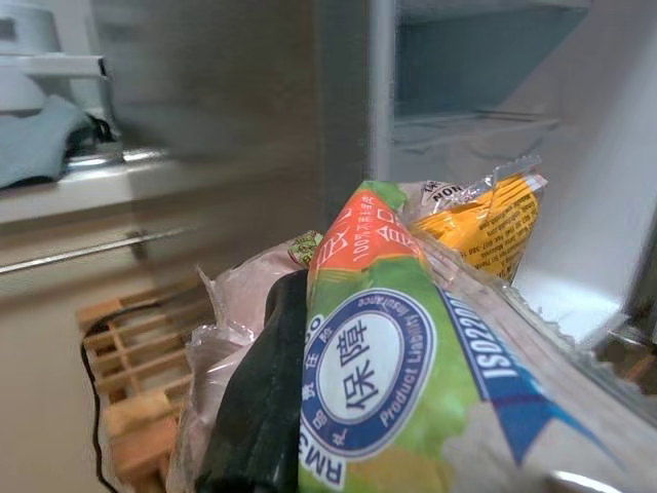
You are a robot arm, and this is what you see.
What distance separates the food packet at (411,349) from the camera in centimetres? 6.0
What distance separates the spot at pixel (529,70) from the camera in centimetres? 44.4
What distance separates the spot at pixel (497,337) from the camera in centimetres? 6.3
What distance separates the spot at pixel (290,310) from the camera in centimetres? 7.5
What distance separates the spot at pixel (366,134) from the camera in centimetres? 15.2
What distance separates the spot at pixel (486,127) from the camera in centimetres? 48.3
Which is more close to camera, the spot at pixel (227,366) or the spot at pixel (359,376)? spot at pixel (359,376)
